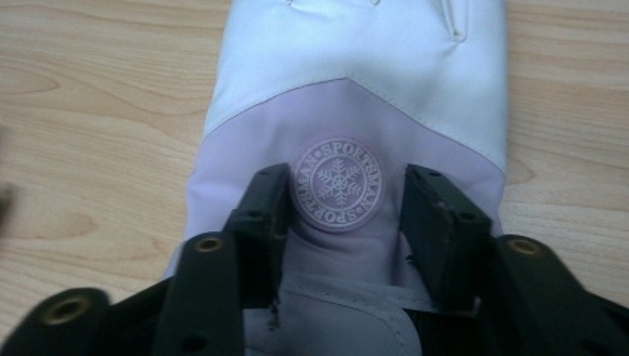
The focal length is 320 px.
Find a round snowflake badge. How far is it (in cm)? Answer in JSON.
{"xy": [338, 181], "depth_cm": 9.6}
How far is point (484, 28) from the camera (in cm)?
11.3
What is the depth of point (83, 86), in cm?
17.0
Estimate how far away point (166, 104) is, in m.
0.156
